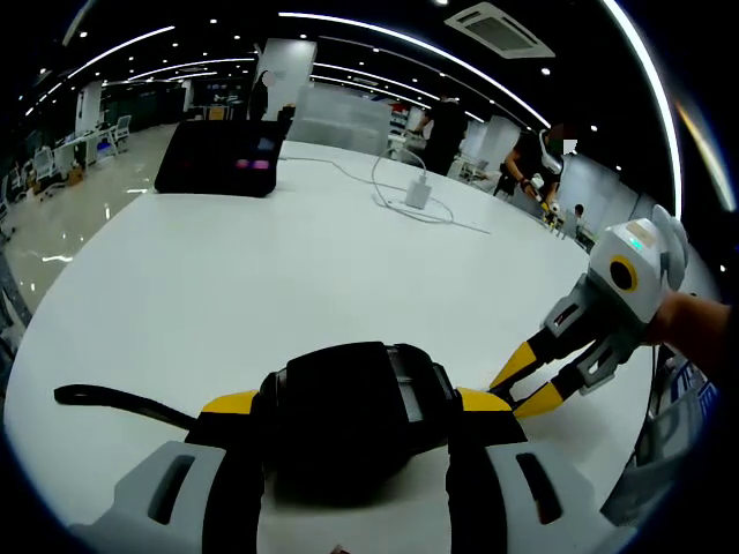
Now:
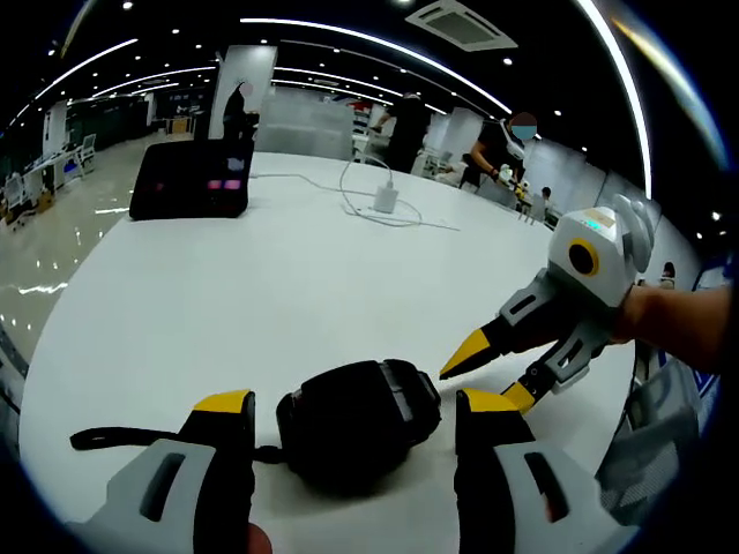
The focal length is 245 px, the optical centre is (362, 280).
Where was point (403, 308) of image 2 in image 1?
[426, 303]
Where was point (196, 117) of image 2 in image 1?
[234, 106]
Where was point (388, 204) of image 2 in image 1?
[420, 200]
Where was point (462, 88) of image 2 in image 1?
[501, 96]
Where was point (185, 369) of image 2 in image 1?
[182, 338]
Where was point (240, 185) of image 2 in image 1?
[269, 166]
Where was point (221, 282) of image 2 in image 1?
[236, 256]
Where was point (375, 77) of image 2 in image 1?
[414, 80]
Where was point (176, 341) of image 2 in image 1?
[179, 309]
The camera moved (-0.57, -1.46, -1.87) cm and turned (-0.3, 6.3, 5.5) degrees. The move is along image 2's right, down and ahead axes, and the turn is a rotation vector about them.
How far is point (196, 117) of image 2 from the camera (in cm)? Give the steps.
Match in image 1: (234, 106)
Lens distortion: too large to triangulate
Depth: about 328.6 cm
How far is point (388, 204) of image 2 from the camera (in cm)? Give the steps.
Match in image 1: (420, 200)
Lens distortion: small
Without the rotation = (420, 200) rotated by (0.3, -6.3, -5.5) degrees = (384, 196)
Disparity in y = 196 - 204 = -8 px, too small to triangulate
Depth: about 52.3 cm
